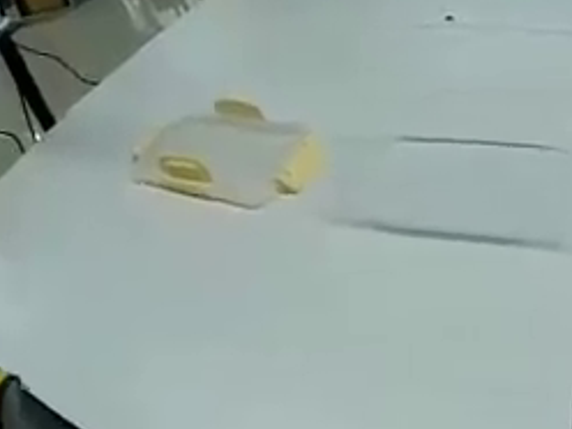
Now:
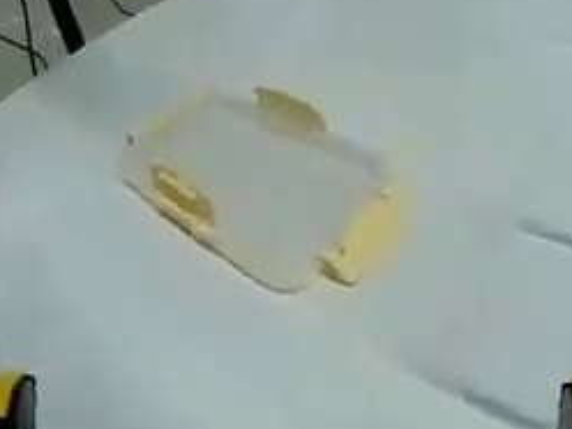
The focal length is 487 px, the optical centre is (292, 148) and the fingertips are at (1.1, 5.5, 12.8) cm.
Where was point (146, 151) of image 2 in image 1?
[149, 157]
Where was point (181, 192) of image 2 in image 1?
[186, 168]
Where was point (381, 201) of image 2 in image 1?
[304, 146]
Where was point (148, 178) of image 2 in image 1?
[158, 170]
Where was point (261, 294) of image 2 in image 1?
[239, 212]
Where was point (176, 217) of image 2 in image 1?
[180, 187]
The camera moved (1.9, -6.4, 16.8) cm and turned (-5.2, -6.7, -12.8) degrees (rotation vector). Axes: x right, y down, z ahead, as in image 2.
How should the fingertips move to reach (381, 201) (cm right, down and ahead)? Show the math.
Same point in image 1: (304, 146)
Lens distortion: small
With the camera's turn undone = (304, 146) rotated by (5.2, 6.7, 12.8) degrees = (366, 111)
Shift in y = 111 - 201 = -90 px
Pixels from centre = 111 - 148 = -37 px
Depth = (focal length * move down - pixels from centre * move ahead) / shift = (487 * (-6.4) - (-37) * 16.8) / (-90) = (-3116.8 - (-621.6)) / (-90) = -2495.2 / (-90) = 27.7 cm
Right of the camera = (x - centre x) * depth / focal length = (381 - 292) * 27.7 / 487 = 5.1 cm
Down from the camera = (y - centre y) * depth / focal length = (201 - 148) * 27.7 / 487 = 3.0 cm
Offset = (right, down, depth) - fingertips = (5.1, 3.0, 27.7) - (1.1, 5.5, 12.8) = (4.0, -2.5, 14.9) cm
Between the fingers? no
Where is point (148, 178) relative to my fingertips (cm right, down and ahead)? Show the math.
Same point in image 1: (158, 170)
Lens distortion: small
With the camera's turn undone = (158, 170) rotated by (5.2, 6.7, 12.8) degrees = (220, 103)
Shift in y = 103 - 178 = -75 px
Pixels from centre = 103 - 148 = -45 px
Depth = (focal length * move down - pixels from centre * move ahead) / shift = (487 * (-6.4) - (-45) * 16.8) / (-75) = (-3116.8 - (-756)) / (-75) = -2360.8 / (-75) = 31.5 cm
Right of the camera ≈ -9.6 cm
Down from the camera ≈ 2.0 cm
Offset = (right, down, depth) - fingertips = (-9.6, 2.0, 31.5) - (1.1, 5.5, 12.8) = (-10.7, -3.5, 18.7) cm
Between the fingers? no
